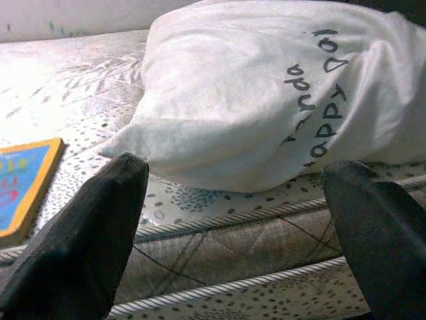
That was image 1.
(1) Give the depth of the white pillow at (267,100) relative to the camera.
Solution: Maybe 22.7 centimeters.
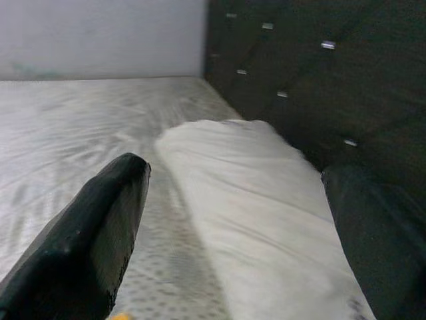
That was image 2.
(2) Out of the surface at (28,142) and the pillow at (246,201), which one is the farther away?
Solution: I think the surface at (28,142).
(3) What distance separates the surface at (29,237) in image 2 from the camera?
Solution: It's roughly 54.4 centimeters from the lens.
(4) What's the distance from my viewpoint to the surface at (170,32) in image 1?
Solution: Roughly 37.0 centimeters.
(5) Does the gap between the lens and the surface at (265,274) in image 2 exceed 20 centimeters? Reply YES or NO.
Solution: YES
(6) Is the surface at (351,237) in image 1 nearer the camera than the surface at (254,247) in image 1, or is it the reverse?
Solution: It's the surface at (351,237) in image 1.
